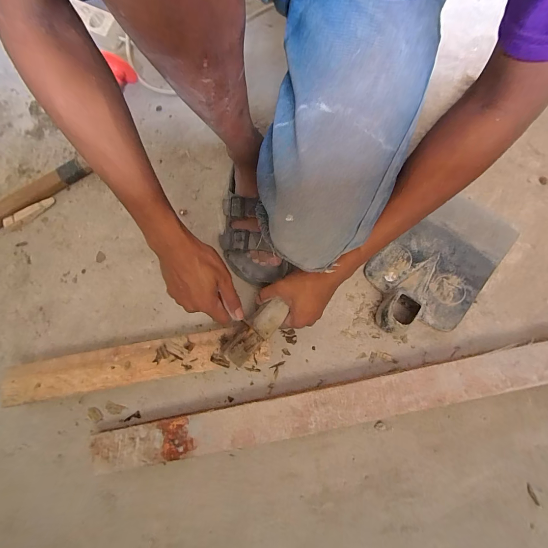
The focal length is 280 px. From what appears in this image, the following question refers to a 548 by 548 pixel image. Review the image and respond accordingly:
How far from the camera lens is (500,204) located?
50.5 cm

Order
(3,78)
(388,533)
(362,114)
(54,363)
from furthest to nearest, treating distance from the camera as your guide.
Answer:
(3,78), (54,363), (388,533), (362,114)

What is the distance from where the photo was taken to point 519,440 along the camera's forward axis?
0.404 metres

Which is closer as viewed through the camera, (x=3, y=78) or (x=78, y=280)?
(x=78, y=280)

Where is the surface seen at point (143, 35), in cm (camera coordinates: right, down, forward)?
(-9.1, -16.7, 19.3)

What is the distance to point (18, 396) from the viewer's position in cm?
40.9

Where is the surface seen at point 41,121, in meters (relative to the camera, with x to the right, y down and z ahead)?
(-0.510, -0.335, 0.607)

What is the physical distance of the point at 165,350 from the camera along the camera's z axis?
0.423 meters

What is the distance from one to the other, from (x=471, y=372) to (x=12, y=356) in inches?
28.68

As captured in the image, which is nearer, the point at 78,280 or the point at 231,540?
the point at 231,540

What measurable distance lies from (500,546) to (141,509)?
19.68 inches

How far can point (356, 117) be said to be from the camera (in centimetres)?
26.9

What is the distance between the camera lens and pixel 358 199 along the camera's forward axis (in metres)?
0.288

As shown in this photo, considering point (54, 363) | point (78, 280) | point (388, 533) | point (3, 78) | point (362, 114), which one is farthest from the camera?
point (3, 78)

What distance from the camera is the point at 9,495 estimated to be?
1.334ft

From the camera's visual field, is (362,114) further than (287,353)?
No

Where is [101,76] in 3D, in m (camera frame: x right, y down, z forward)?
(-0.180, -0.206, 0.288)

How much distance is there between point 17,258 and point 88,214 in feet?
0.488

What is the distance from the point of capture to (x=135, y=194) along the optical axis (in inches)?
12.12

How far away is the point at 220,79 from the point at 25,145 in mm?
594

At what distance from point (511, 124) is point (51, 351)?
67.9 cm

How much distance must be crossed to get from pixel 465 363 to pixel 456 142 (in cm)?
30.7

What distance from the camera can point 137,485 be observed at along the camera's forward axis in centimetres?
40.5
